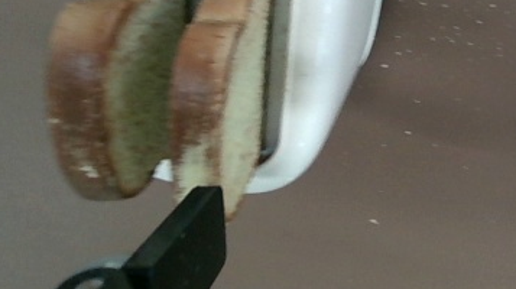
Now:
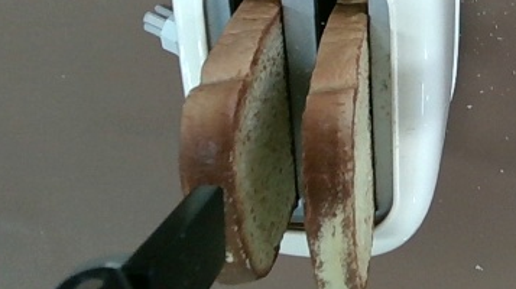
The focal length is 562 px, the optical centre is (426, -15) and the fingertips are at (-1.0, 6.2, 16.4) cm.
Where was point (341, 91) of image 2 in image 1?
[224, 25]
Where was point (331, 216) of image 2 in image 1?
[194, 144]
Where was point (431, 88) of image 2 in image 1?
[331, 39]
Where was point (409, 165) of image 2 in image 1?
[299, 110]
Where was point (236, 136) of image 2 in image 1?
[111, 54]
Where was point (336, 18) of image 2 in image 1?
out of view
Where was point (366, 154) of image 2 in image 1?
[254, 93]
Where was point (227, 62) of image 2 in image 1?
out of view
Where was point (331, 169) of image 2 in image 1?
[200, 99]
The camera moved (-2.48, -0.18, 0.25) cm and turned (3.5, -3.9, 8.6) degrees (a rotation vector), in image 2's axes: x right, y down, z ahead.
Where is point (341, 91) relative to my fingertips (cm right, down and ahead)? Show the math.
Match in image 1: (224, 25)
Lens distortion: small
Corrected for the turn = (224, 25) rotated by (-3.5, 3.9, -8.6) degrees = (275, 85)
Parallax in x = 275 - 341 = -66 px
Pixels from centre = 275 - 426 = -151 px
Depth = (focal length × move right - pixels from centre × move ahead) / parallax = (562 × (-2.48) - (-151) × 0.25) / (-66) = (-1393.76 - (-37.75)) / (-66) = -1356.01 / (-66) = 20.5 cm
Right of the camera = (x - centre x) × depth / focal length = (341 - 426) × 20.5 / 562 = -3.1 cm
Down from the camera = (y - centre y) × depth / focal length = (91 - (-15)) × 20.5 / 562 = 3.9 cm
From the fingertips = (right, down, depth) - fingertips = (-3.1, 3.9, 20.5) - (-1.0, 6.2, 16.4) = (-2.1, -2.3, 4.1) cm
Is that point where the fingertips would close? no
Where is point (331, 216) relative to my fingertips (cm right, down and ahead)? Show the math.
Match in image 1: (194, 144)
Lens distortion: small
Corrected for the turn = (194, 144) rotated by (-3.5, 3.9, -8.6) degrees = (262, 208)
Parallax in x = 262 - 331 = -69 px
Pixels from centre = 262 - 426 = -164 px
Depth = (focal length × move right - pixels from centre × move ahead) / parallax = (562 × (-2.48) - (-164) × 0.25) / (-69) = (-1393.76 - (-41)) / (-69) = -1352.76 / (-69) = 19.6 cm
Right of the camera = (x - centre x) × depth / focal length = (331 - 426) × 19.6 / 562 = -3.3 cm
Down from the camera = (y - centre y) × depth / focal length = (216 - (-15)) × 19.6 / 562 = 8.1 cm
From the fingertips = (right, down, depth) - fingertips = (-3.3, 8.1, 19.6) - (-1.0, 6.2, 16.4) = (-2.3, 1.9, 3.2) cm
Is that point where the fingertips would close? no
